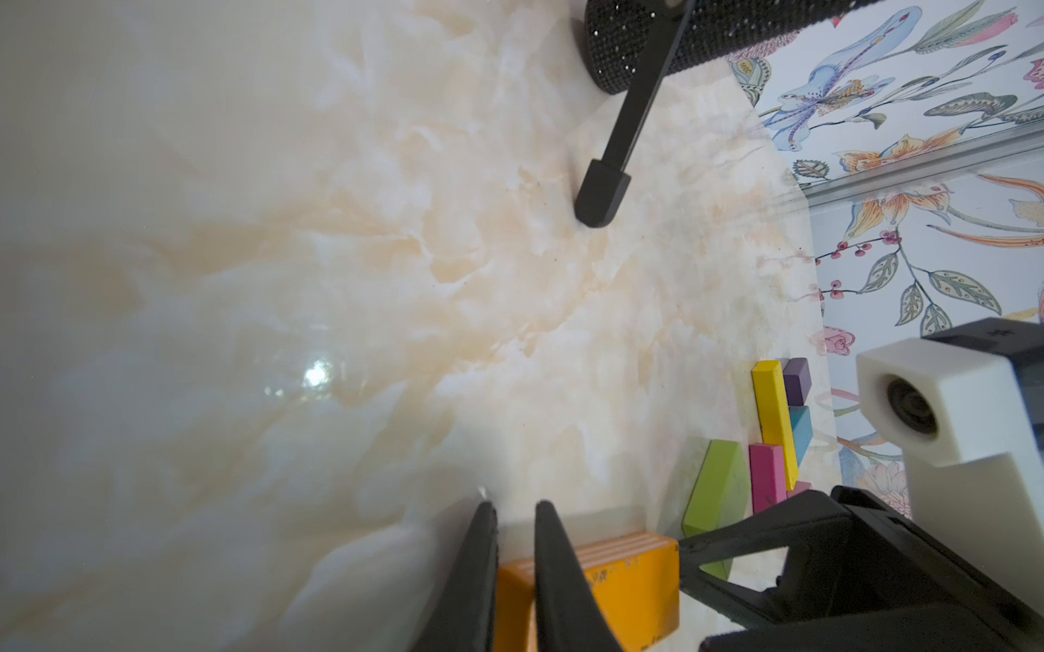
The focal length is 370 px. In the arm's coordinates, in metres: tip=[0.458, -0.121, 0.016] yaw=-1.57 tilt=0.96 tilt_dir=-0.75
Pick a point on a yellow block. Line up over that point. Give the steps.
Yellow block: pixel (628, 566)
Going straight down, the gripper lands at: (497, 517)
Error right in the picture ~ 0.043 m
Error up in the picture ~ -0.020 m
Picture right, in the arm's axes = (cos(yaw), sin(yaw)) = (cos(-1.57), sin(-1.57)) = (0.001, -1.000)
Picture up, in the arm's axes = (-sin(yaw), cos(yaw)) = (1.000, 0.001)
Move = error right * picture right + error up * picture up = 0.043 * (0.001, -1.000) + (-0.020) * (1.000, 0.001) = (-0.020, -0.043) m
Target = tip + move = (0.458, -0.121) + (-0.020, -0.043) = (0.438, -0.164) m
Distance to move = sqrt((-0.020)**2 + (-0.043)**2) = 0.047 m
Lined up to begin with (within 0.02 m)? 0.047 >= 0.02, so no
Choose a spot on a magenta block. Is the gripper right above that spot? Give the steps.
Magenta block: pixel (766, 456)
Going straight down, the gripper lands at: (497, 517)
Error right in the picture ~ 0.243 m
Error up in the picture ~ -0.013 m (measured in the arm's xy plane; from this camera angle, the point appears above the landing spot)
Picture right, in the arm's axes = (cos(yaw), sin(yaw)) = (cos(-1.57), sin(-1.57)) = (0.001, -1.000)
Picture up, in the arm's axes = (-sin(yaw), cos(yaw)) = (1.000, 0.001)
Move = error right * picture right + error up * picture up = 0.243 * (0.001, -1.000) + (-0.013) * (1.000, 0.001) = (-0.013, -0.243) m
Target = tip + move = (0.458, -0.121) + (-0.013, -0.243) = (0.445, -0.364) m
Distance to move = sqrt((-0.013)**2 + (-0.243)**2) = 0.243 m
Lined up (within 0.02 m)? 0.243 >= 0.02, so no
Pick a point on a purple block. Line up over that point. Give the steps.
Purple block: pixel (795, 372)
Going straight down, the gripper lands at: (497, 517)
Error right in the picture ~ 0.375 m
Error up in the picture ~ 0.045 m
Picture right, in the arm's axes = (cos(yaw), sin(yaw)) = (cos(-1.57), sin(-1.57)) = (0.001, -1.000)
Picture up, in the arm's axes = (-sin(yaw), cos(yaw)) = (1.000, 0.001)
Move = error right * picture right + error up * picture up = 0.375 * (0.001, -1.000) + 0.045 * (1.000, 0.001) = (0.045, -0.375) m
Target = tip + move = (0.458, -0.121) + (0.045, -0.375) = (0.503, -0.496) m
Distance to move = sqrt(0.045**2 + (-0.375)**2) = 0.378 m
Lined up to begin with (within 0.02 m)? 0.378 >= 0.02, so no
